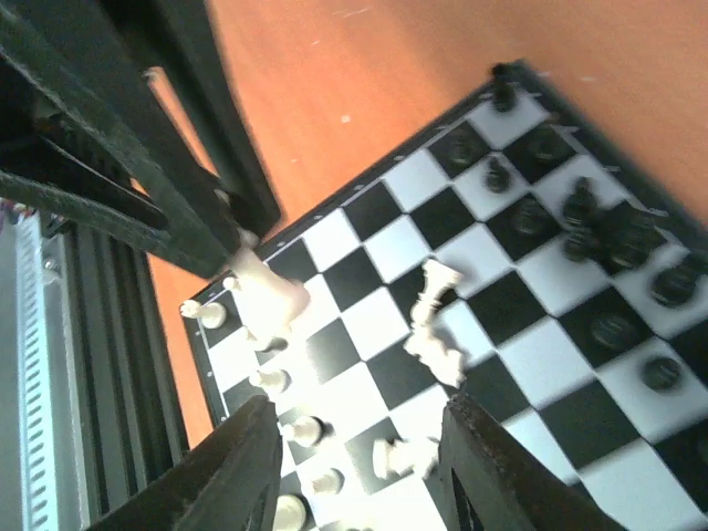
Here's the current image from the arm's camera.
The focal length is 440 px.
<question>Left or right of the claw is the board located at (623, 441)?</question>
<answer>Right.</answer>
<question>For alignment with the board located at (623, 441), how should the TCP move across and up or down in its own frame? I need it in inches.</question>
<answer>4.5 in to the right and 3.0 in down.</answer>
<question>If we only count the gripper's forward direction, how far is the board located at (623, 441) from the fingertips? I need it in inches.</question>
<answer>2.5 in.</answer>
